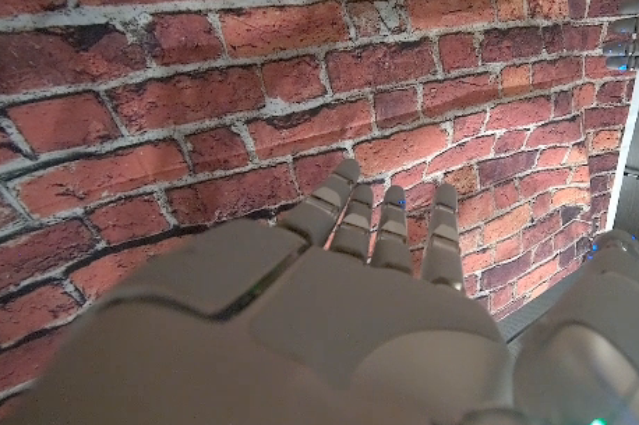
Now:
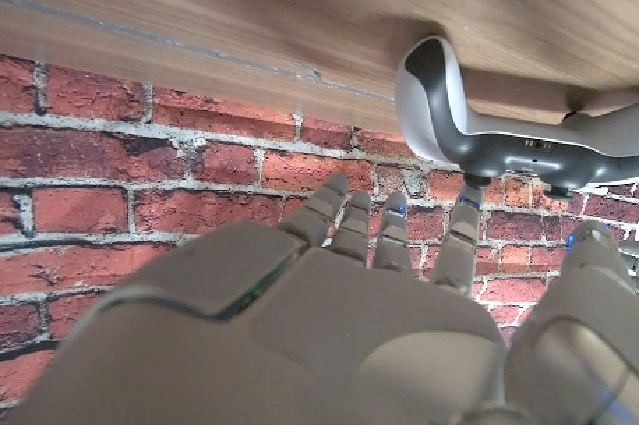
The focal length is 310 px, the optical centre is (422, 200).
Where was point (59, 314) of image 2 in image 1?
[103, 223]
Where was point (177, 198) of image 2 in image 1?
[152, 90]
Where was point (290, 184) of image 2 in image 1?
[260, 48]
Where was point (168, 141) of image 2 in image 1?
[110, 25]
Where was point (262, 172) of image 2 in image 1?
[226, 40]
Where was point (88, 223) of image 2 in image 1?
[80, 135]
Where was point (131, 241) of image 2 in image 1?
[131, 144]
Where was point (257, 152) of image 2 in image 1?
[210, 17]
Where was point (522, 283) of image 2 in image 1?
[526, 104]
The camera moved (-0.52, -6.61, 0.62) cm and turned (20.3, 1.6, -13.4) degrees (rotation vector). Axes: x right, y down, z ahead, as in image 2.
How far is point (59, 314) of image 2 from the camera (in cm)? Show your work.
Same point in image 1: (103, 223)
Lens distortion: small, but non-square pixels can throw off triangulation
Estimated depth: about 41.5 cm
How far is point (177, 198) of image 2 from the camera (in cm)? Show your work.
Same point in image 1: (152, 90)
Lens distortion: small, but non-square pixels can throw off triangulation
Estimated depth: about 45.0 cm
